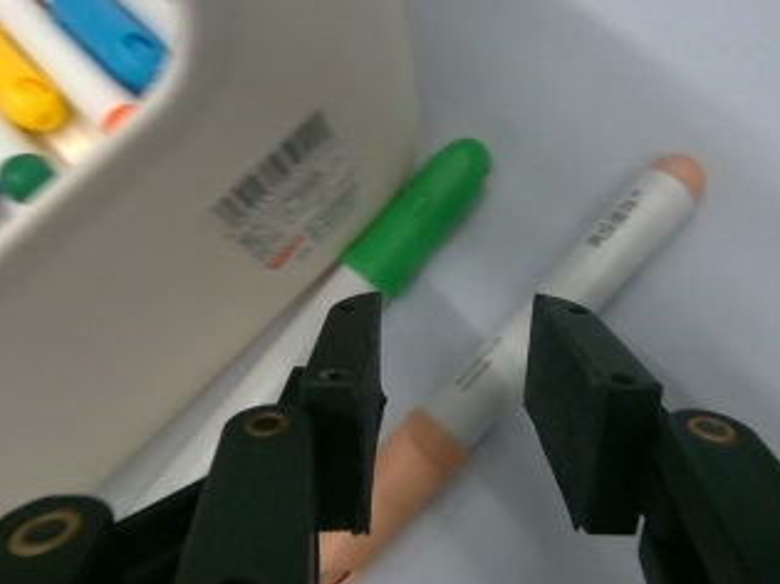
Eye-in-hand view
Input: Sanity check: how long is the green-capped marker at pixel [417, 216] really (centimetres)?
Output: 4.6 centimetres
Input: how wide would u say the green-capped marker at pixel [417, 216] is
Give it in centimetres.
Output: 1.7 centimetres
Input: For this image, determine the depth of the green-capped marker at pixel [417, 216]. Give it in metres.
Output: 0.135 metres
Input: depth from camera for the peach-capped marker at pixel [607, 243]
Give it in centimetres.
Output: 12.7 centimetres
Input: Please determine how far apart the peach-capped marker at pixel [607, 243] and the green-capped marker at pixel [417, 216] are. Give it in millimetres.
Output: 46 millimetres
